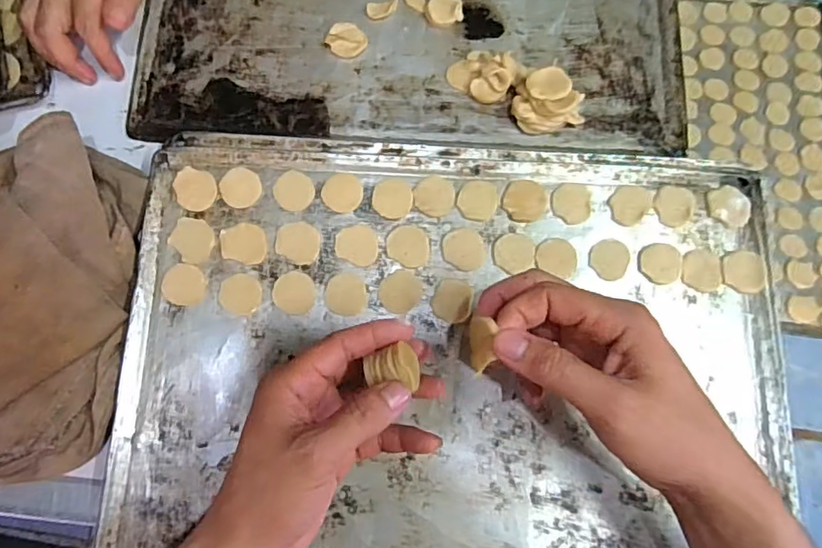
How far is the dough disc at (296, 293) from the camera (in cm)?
40.3
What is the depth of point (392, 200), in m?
0.412
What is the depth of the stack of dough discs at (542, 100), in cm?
43.5
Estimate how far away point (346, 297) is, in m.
0.400
